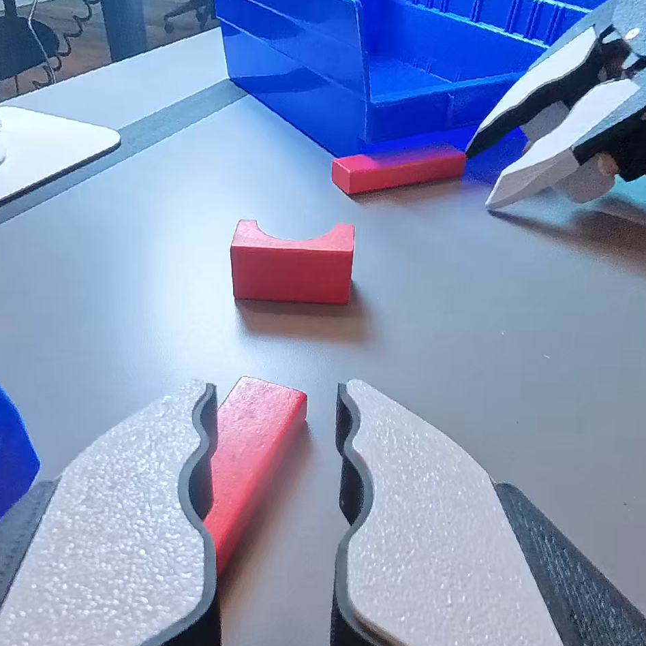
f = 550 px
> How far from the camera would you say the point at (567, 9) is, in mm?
483 millimeters
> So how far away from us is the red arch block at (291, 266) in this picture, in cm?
28.3 centimeters
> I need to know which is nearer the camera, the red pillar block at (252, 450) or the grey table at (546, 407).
The red pillar block
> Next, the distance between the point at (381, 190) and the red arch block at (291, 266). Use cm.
15.0 centimeters
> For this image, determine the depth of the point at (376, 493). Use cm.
8.9 centimeters
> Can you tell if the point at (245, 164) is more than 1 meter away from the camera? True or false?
False
